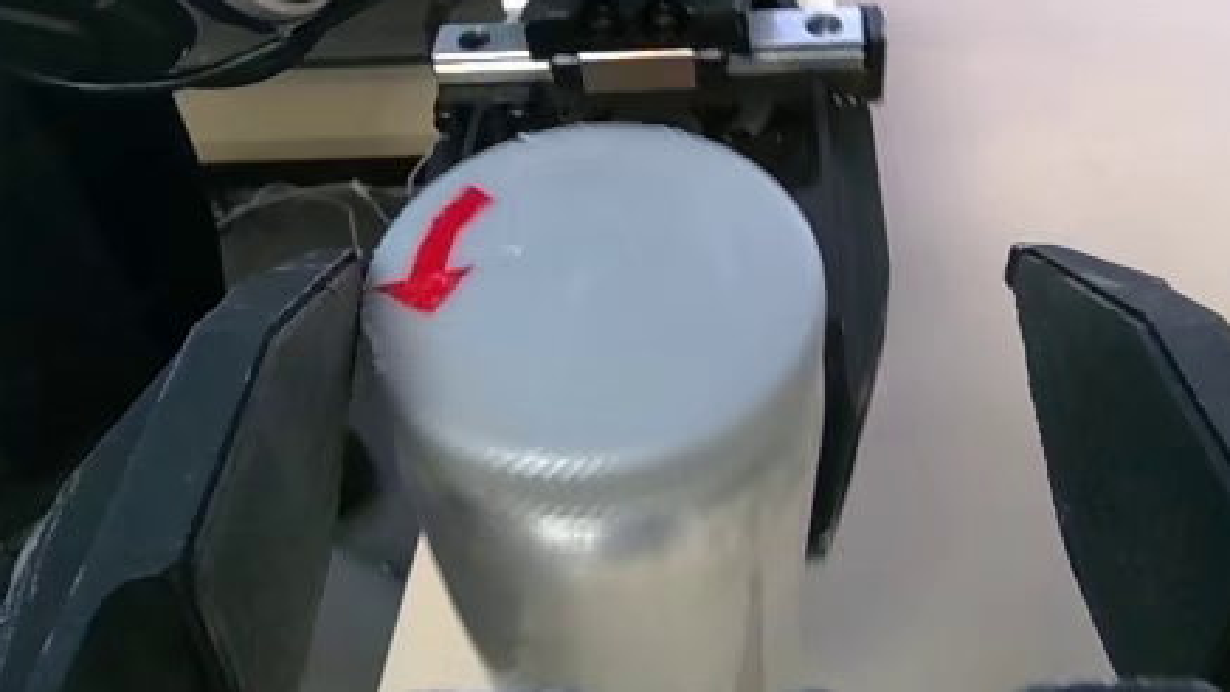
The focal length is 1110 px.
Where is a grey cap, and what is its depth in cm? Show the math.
Position in the image: (589, 293)
Edges: (367, 316), (823, 316)
Span in the image = 823 - 367 = 456 px
Physical span: about 4.9 cm
Depth = focal length * physical span / span in the image = 1110 * 4.9 / 456 = 11.9 cm
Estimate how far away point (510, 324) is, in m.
0.12
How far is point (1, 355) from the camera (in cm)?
83.7
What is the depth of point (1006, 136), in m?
0.40
